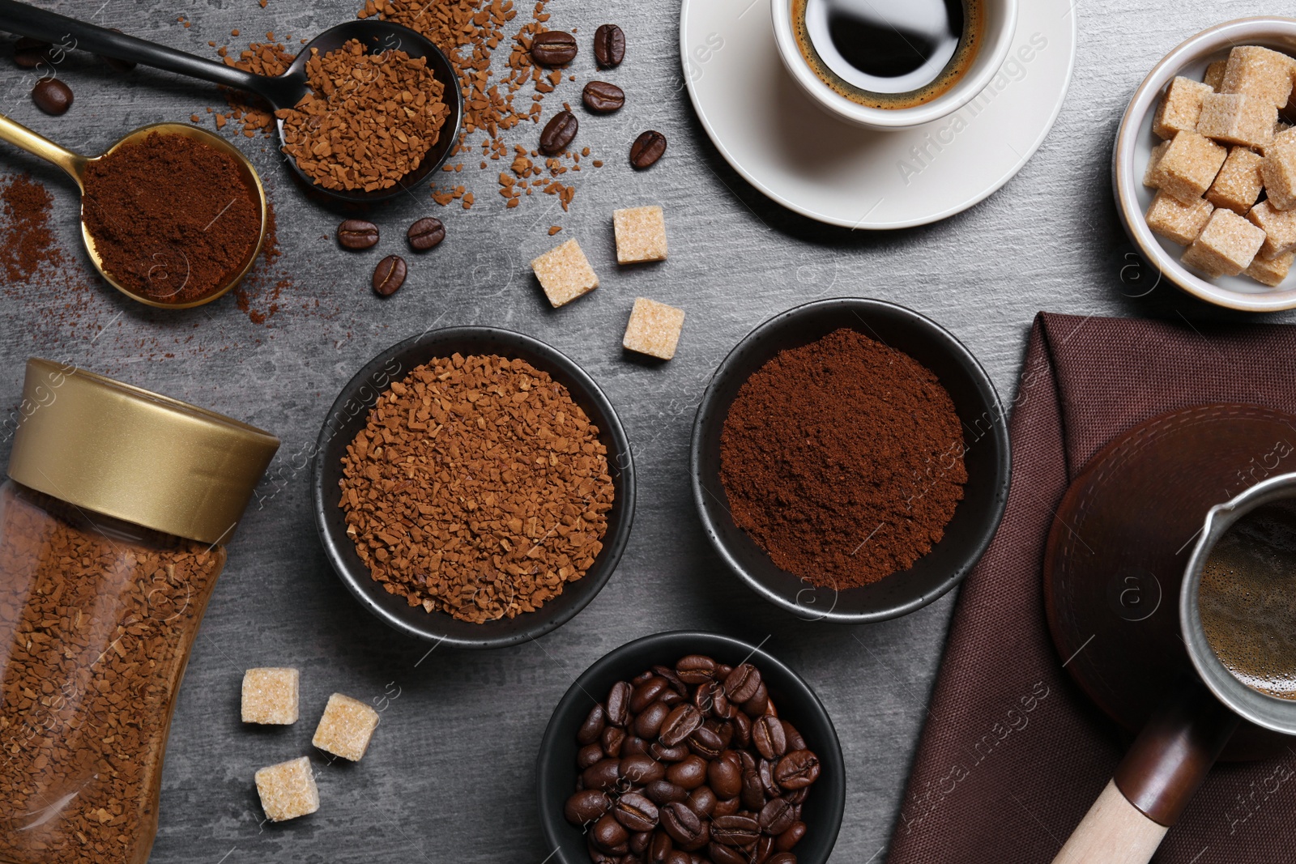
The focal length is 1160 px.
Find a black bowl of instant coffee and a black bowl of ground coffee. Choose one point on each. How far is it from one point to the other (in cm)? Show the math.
Black bowl of instant coffee: at (473, 487), depth ≈ 33.1 cm
Black bowl of ground coffee: at (849, 461), depth ≈ 32.2 cm
Offset across the image ≈ 10.6 cm
Depth offset = 33.1 - 32.2 = 0.9 cm
Total distance = √(offset across the image² + depth offset²) = √(10.6² + 0.9²) = 10.6 cm
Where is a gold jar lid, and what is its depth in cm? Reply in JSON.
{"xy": [136, 453], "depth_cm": 30.9}
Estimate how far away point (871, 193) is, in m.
0.356
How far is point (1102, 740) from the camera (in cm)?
34.8
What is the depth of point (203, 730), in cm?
37.3
